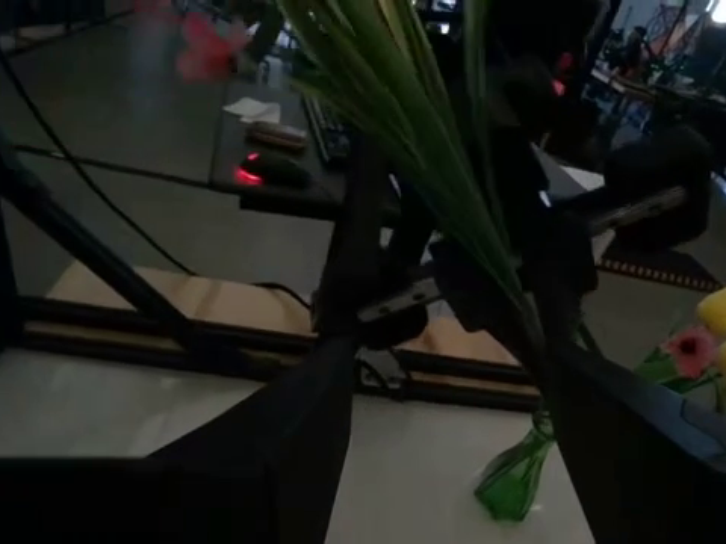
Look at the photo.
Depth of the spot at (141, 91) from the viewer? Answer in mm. Approximately 3393 millimeters
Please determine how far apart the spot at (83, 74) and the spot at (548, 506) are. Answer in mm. Approximately 3847 millimeters
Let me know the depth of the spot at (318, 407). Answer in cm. Approximately 7.8 centimeters
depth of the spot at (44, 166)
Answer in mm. Approximately 2465 millimeters
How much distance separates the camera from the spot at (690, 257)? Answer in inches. Approximately 133.3 inches
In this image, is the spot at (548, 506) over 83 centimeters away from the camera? No
